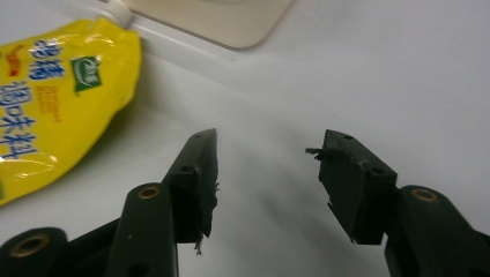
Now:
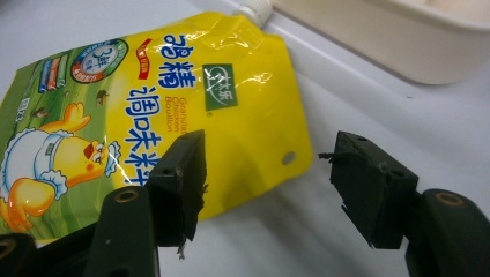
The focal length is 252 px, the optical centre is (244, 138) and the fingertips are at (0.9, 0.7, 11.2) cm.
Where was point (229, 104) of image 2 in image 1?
[95, 85]
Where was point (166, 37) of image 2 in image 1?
[37, 42]
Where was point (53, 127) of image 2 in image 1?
out of view
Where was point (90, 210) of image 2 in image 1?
out of view
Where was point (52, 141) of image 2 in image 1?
out of view
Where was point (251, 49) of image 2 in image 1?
[112, 42]
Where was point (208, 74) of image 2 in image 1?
[76, 65]
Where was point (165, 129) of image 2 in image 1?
[38, 113]
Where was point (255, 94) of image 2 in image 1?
[117, 74]
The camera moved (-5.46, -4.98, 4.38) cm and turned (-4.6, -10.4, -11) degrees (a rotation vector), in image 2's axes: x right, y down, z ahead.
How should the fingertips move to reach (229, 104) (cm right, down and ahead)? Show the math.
Same point in image 1: (95, 85)
Lens distortion: small
Without the rotation = (95, 85) rotated by (4.6, 10.4, 11) degrees = (162, 47)
Disparity in x = 162 − 229 = -67 px
Pixels from centre = 162 − 244 = -82 px
Depth = (focal length × move right − pixels from centre × move ahead) / disparity = (252 × (-5.46) − (-82) × 4.38) / (-67) = (-1375.92 − (-359.16)) / (-67) = -1016.76 / (-67) = 15.2 cm
Right of the camera = (x − centre x) × depth / focal length = (229 − 244) × 15.2 / 252 = -0.9 cm
Down from the camera = (y − centre y) × depth / focal length = (104 − 138) × 15.2 / 252 = -2.1 cm
Offset = (right, down, depth) − fingertips = (-0.9, -2.1, 15.2) − (0.9, 0.7, 11.2) = (-1.8, -2.8, 4.0) cm
Would the fingertips close on that exact spot? no
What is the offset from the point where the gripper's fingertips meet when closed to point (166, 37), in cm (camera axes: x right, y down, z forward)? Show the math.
Same point in image 1: (37, 42)
Lens distortion: small
Without the rotation = (37, 42) rotated by (4.6, 10.4, 11) degrees = (119, -1)
Disparity in x = 119 − 166 = -47 px
Pixels from centre = 119 − 244 = -125 px
Depth = (focal length × move right − pixels from centre × move ahead) / disparity = (252 × (-5.46) − (-125) × 4.38) / (-47) = (-1375.92 − (-547.5)) / (-47) = -828.42 / (-47) = 17.6 cm
Right of the camera = (x − centre x) × depth / focal length = (166 − 244) × 17.6 / 252 = -5.4 cm
Down from the camera = (y − centre y) × depth / focal length = (37 − 138) × 17.6 / 252 = -7.1 cm
Offset = (right, down, depth) − fingertips = (-5.4, -7.1, 17.6) − (0.9, 0.7, 11.2) = (-6.3, -7.8, 6.4) cm
Would the fingertips close on that exact spot? no
